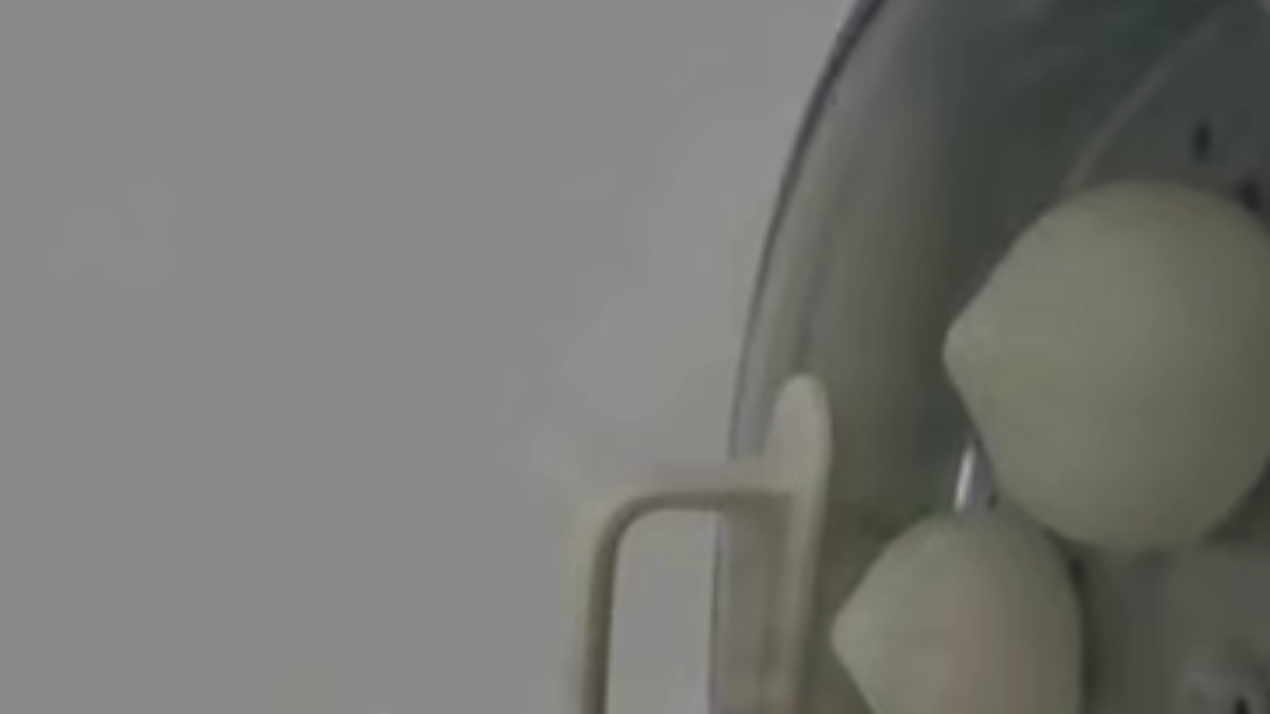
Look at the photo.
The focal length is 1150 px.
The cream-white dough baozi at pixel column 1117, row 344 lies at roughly 22 cm from the camera.
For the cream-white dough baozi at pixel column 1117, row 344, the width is 6 cm.
